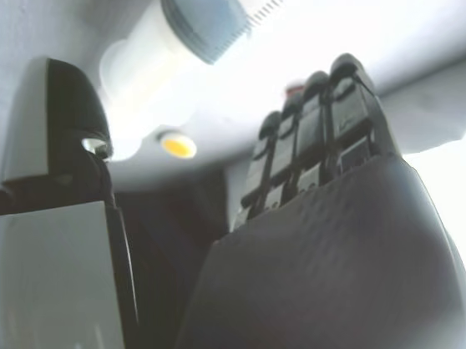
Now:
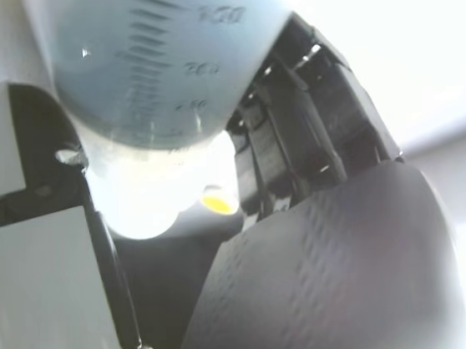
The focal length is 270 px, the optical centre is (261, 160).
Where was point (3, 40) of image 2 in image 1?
out of view
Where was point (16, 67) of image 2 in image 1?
out of view
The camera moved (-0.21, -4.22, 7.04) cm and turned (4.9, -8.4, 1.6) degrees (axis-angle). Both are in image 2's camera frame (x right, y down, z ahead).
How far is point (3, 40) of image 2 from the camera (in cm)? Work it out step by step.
In image 1: out of view, so can't triangulate
Estimated depth ≈ 12.8 cm
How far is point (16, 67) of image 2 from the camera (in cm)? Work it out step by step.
In image 1: out of view, so can't triangulate
Estimated depth ≈ 14.4 cm
